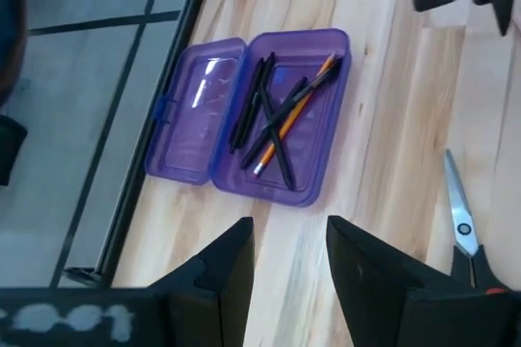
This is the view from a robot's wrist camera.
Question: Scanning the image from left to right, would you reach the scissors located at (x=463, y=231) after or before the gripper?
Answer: After

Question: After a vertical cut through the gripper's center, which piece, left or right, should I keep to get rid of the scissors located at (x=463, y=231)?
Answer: Left

